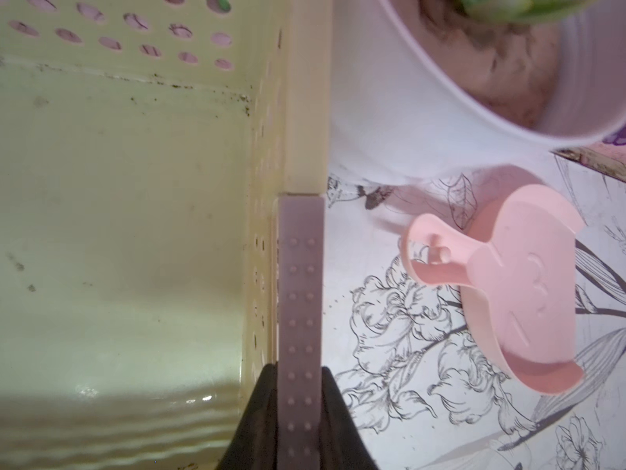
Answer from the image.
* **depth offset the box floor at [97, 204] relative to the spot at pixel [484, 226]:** -7 cm
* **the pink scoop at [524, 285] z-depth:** 22 cm
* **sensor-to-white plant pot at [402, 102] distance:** 8 cm
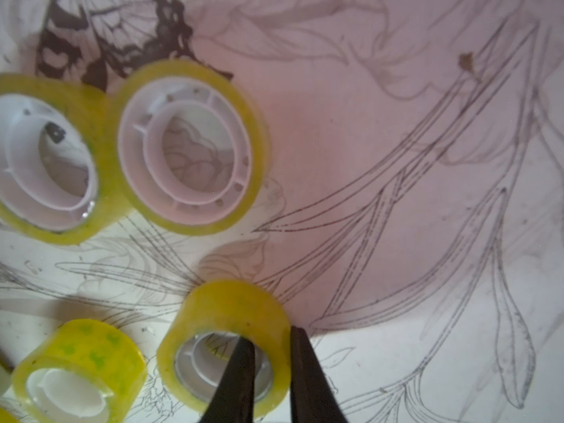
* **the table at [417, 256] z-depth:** 9 cm
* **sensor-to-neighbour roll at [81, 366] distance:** 9 cm
